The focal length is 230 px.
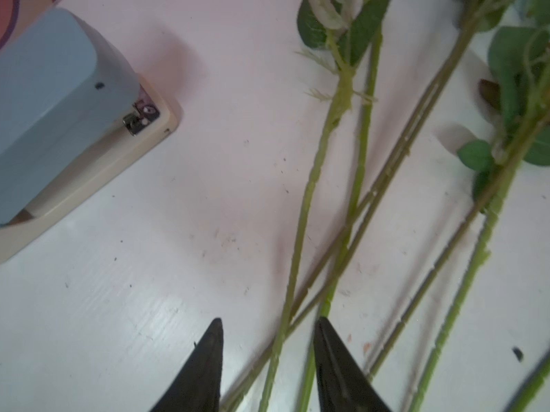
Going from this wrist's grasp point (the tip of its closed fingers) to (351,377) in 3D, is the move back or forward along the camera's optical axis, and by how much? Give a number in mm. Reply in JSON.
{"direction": "back", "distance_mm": 29}

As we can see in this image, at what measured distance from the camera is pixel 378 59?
6.43 inches

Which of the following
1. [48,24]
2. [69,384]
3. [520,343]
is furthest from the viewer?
[520,343]

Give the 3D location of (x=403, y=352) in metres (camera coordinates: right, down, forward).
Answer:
(0.082, 0.088, 0.152)

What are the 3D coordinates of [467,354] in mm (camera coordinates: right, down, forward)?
(124, 90, 155)

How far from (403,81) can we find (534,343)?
185mm

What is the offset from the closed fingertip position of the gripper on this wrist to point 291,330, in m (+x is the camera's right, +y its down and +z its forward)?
(0.014, 0.024, 0.050)

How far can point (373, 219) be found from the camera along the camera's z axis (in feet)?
0.52

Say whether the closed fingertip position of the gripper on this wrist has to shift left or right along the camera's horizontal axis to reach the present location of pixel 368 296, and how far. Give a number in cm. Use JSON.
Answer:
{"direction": "right", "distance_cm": 6.4}

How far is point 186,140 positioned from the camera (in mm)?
151

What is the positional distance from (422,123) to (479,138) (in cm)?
4.2

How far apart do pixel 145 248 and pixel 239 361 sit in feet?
0.29

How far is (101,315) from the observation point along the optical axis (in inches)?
5.45

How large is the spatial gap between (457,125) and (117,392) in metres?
0.28

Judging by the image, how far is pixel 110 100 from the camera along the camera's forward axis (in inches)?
3.92

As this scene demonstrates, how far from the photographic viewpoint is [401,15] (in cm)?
17.0

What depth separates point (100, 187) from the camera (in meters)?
0.14

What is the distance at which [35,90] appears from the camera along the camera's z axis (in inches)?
3.40

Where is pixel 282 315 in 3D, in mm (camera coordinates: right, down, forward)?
(4, 65, 147)

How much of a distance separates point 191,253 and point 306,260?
0.07 m

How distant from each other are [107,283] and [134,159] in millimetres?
75

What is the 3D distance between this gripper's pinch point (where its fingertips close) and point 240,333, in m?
0.06

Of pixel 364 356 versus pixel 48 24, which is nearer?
pixel 48 24

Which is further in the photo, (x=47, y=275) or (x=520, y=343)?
(x=520, y=343)

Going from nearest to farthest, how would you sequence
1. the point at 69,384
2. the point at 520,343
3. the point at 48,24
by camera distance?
1. the point at 48,24
2. the point at 69,384
3. the point at 520,343

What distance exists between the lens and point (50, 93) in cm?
8.7

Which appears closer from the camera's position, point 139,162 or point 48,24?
point 48,24
